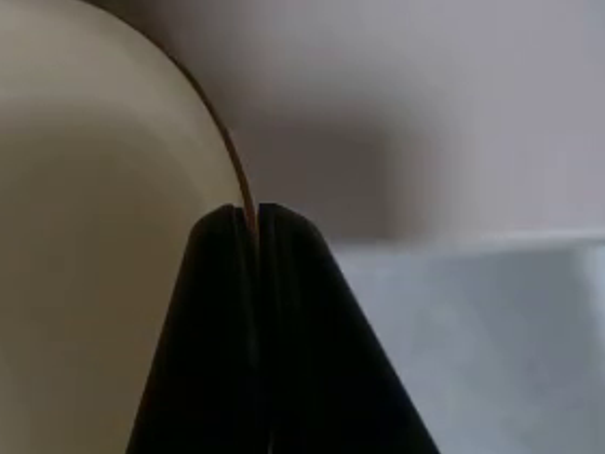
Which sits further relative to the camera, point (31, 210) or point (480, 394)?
point (480, 394)

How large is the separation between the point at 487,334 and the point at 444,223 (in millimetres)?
383

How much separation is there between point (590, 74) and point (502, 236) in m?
0.050

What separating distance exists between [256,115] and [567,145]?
0.088 m

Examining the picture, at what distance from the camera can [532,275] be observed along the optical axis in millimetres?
566

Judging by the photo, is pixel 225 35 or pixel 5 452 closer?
pixel 5 452

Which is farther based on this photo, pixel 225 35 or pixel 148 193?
pixel 225 35

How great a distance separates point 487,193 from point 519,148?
1.5 cm

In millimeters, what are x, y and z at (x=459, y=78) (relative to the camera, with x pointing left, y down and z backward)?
(-44, -42, -212)

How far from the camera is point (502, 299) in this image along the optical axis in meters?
0.569

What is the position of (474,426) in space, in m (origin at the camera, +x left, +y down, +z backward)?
(-0.132, 0.158, -0.574)

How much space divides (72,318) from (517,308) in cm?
46.1

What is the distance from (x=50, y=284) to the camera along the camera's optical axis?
0.164 m

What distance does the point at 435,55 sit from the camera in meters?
0.213

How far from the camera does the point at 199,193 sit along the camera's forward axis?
15.3 cm

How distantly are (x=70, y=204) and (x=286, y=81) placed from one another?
0.083 m

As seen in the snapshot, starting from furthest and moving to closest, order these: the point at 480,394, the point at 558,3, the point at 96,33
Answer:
the point at 480,394
the point at 558,3
the point at 96,33

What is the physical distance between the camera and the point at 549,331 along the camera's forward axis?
56.5 centimetres

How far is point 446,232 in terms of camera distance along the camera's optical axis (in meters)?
0.210

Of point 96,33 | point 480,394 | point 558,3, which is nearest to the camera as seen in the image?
point 96,33

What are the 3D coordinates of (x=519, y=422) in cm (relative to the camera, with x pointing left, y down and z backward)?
(-16.5, 15.2, -56.9)

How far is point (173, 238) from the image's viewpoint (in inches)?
6.21

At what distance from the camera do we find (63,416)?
0.159m
